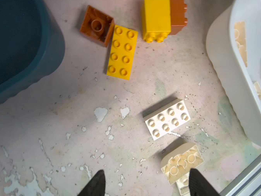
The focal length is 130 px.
Aligning the fingers with the flat yellow brick located at <122, 51>, as seen in the wrist camera, takes a vertical move of 6.0 cm up.
For the fingers to point right at the brown brick located at <96, 26>, the wrist-cam view says move up.
The side of the gripper that the flat yellow brick located at <122, 51> is on is the left.
Relative to my fingers, the brown brick located at <96, 26> is on my left.
